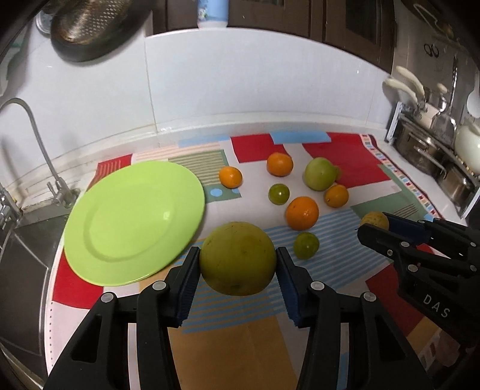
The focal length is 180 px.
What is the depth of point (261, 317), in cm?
14.4
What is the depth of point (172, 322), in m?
0.06
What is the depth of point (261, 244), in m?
0.10
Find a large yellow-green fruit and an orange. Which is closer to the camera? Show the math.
Large yellow-green fruit: at (237, 255), depth ≈ 9.8 cm
Orange: at (302, 210), depth ≈ 19.7 cm
Depths: 9.8 < 19.7
Closer to the camera: large yellow-green fruit
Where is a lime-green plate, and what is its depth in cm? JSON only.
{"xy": [140, 215], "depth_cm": 22.6}
